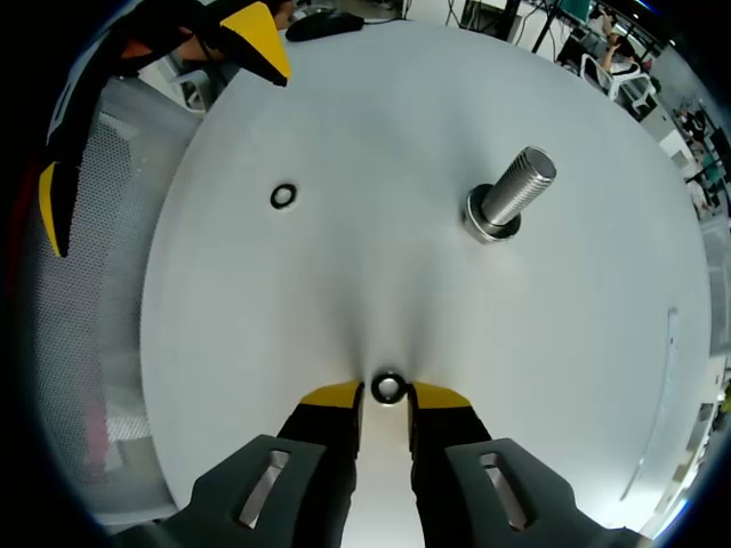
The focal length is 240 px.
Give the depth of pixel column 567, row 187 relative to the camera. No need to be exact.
0.15 m

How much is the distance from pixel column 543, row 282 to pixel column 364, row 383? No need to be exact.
0.13 m

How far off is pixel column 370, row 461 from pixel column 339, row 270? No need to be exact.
0.12 m

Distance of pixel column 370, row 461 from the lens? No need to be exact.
0.11 m

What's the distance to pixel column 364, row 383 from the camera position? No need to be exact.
0.12 m

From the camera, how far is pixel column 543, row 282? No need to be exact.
0.13 m

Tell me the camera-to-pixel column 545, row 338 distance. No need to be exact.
0.12 m

